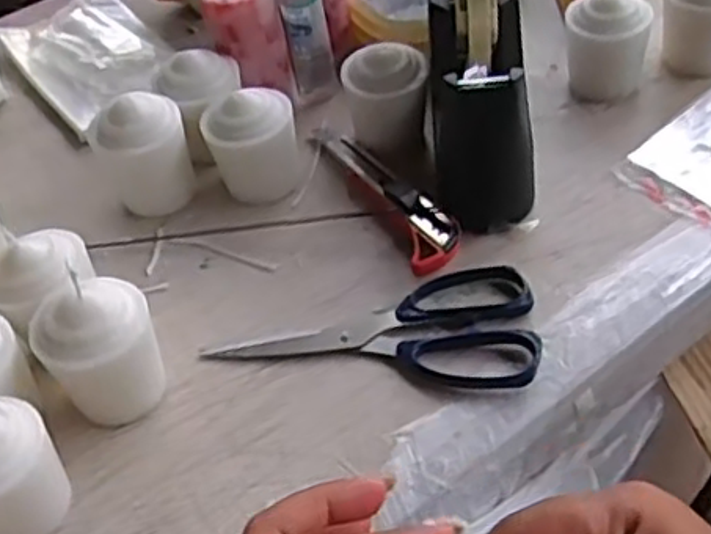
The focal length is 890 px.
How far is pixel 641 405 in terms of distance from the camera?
56.3cm

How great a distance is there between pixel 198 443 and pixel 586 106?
0.359 metres

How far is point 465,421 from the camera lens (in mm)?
450

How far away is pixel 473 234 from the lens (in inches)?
21.32

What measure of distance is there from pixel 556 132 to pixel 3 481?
1.339ft

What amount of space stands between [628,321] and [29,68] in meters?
0.493

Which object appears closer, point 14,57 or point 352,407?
point 352,407

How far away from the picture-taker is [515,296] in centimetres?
49.9

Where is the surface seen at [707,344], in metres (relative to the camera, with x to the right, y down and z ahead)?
(0.236, 0.052, 0.581)

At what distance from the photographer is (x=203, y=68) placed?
1.932ft

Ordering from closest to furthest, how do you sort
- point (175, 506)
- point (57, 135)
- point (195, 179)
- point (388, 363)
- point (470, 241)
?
1. point (175, 506)
2. point (388, 363)
3. point (470, 241)
4. point (195, 179)
5. point (57, 135)

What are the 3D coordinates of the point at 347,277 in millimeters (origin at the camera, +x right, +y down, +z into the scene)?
(-4, 6, 528)

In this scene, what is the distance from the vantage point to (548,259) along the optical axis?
0.516 meters

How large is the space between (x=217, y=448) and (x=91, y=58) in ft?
1.203

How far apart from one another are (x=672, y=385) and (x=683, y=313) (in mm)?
87

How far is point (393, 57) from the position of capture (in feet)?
1.885

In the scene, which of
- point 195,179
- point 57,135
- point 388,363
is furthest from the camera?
point 57,135

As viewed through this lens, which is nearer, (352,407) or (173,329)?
(352,407)

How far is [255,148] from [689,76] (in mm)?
314

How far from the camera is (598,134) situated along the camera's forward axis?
0.602 m

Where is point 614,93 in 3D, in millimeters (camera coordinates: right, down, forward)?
(183, -122, 617)

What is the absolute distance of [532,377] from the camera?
459 millimetres

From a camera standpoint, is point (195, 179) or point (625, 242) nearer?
point (625, 242)
